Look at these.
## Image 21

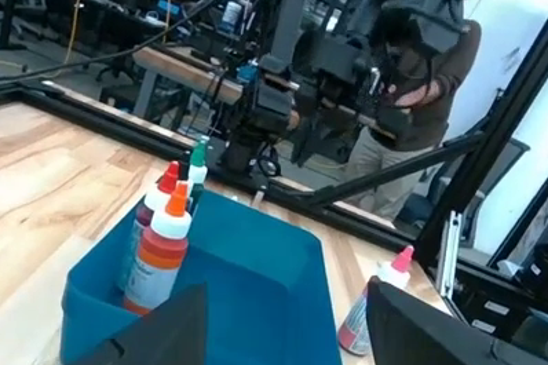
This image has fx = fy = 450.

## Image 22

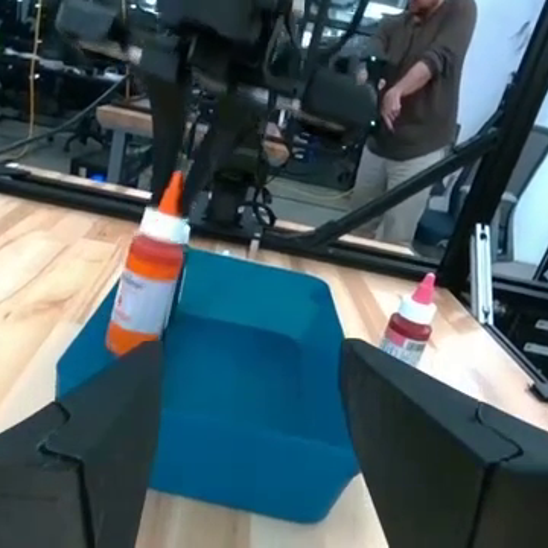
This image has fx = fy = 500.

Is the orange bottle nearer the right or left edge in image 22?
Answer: left
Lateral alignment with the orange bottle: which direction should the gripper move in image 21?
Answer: left
